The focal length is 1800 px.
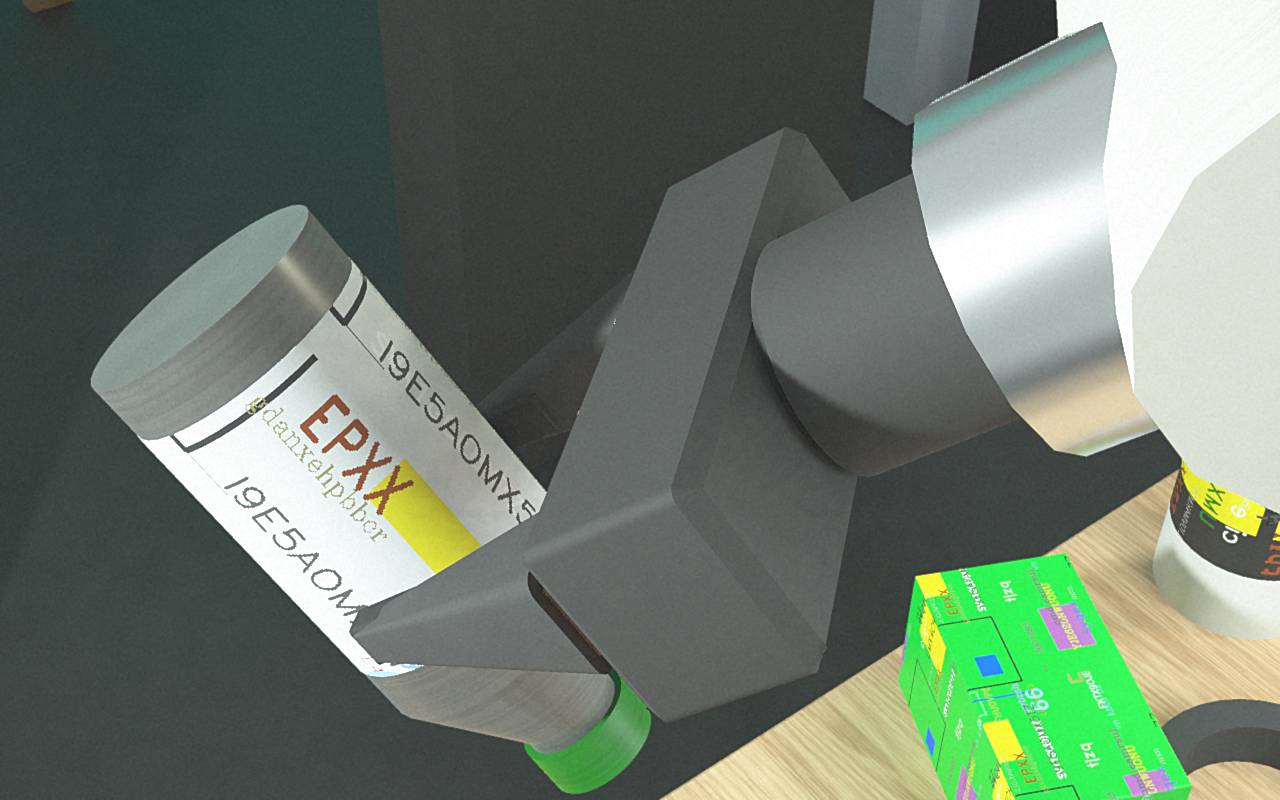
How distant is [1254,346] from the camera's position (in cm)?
28.3

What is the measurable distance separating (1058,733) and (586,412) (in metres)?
0.407

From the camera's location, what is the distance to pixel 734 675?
0.334m

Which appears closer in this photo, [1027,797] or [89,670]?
[1027,797]

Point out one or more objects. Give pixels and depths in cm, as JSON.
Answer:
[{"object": "bottle", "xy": [349, 471], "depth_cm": 38.5}]

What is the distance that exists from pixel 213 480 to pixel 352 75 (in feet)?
8.551

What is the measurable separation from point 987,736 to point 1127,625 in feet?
0.547

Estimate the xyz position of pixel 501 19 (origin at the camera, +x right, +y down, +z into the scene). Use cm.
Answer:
(-13.8, -38.0, 179.6)

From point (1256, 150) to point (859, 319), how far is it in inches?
3.70

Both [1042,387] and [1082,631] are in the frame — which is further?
[1082,631]

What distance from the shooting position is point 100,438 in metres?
2.260

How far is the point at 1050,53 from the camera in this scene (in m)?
0.322

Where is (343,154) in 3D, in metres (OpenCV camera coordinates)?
(-0.451, -0.374, 2.740)

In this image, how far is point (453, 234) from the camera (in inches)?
76.42

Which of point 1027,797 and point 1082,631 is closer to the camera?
point 1027,797

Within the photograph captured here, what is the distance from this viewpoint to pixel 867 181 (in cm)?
270.5

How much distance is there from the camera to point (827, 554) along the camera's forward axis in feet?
1.127

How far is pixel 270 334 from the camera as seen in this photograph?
1.226ft
